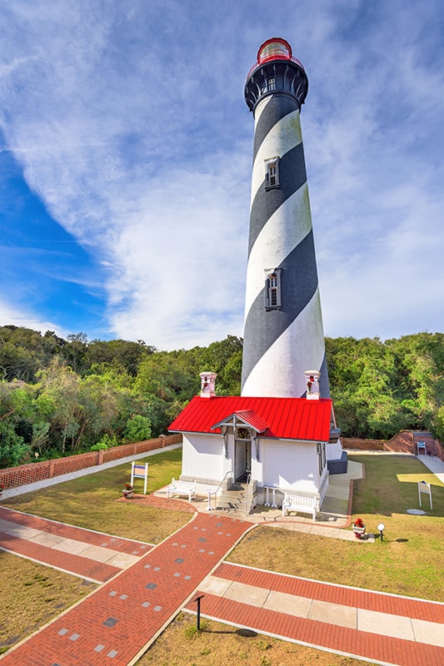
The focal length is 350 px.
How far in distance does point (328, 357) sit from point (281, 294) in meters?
27.1

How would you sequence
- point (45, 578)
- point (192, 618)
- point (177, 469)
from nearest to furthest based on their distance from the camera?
point (192, 618) < point (45, 578) < point (177, 469)

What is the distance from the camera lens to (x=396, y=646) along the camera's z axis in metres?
6.31

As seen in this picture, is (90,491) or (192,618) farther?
(90,491)

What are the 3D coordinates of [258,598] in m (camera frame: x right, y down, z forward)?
(0.82, 5.90, 7.72)

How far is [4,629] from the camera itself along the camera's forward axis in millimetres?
6676

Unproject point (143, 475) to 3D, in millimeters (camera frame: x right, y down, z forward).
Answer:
(-3412, 6225, 15117)

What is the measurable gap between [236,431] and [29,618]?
29.0ft

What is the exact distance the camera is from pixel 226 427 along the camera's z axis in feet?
48.7

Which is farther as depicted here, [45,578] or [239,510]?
[239,510]

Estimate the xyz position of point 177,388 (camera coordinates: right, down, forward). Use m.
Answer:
(-4.42, 5.55, 34.75)

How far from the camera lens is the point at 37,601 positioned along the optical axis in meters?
7.54

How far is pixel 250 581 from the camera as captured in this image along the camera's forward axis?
331 inches

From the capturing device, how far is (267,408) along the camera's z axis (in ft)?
51.5

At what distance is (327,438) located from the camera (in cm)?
1322

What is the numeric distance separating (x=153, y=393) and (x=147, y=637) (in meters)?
25.4

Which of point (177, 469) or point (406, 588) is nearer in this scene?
point (406, 588)

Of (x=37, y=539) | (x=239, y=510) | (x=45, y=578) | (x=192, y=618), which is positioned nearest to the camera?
(x=192, y=618)

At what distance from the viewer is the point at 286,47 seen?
20.6 meters

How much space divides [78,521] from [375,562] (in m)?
9.55

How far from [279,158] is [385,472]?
1878 cm

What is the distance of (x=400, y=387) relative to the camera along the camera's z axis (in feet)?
102

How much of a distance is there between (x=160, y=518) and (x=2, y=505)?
249 inches
